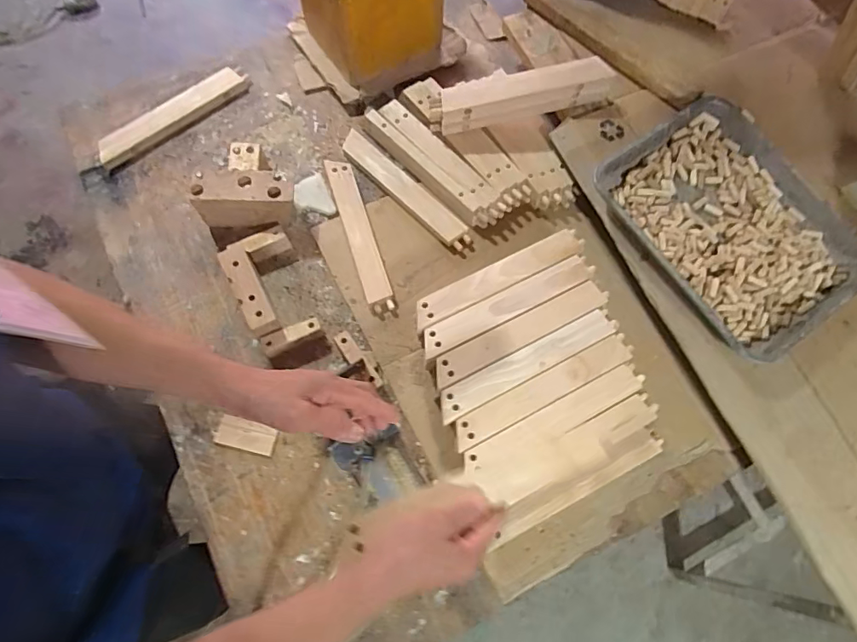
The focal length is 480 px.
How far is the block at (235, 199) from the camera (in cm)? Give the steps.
Edges: (189, 199), (293, 199)
Real size ≈ 17.3 cm
Size in the image = 293 - 189 = 104 px
Distance from the camera = focal length · real size / size in the image = 480 · 17.3 / 104 = 79.8 cm
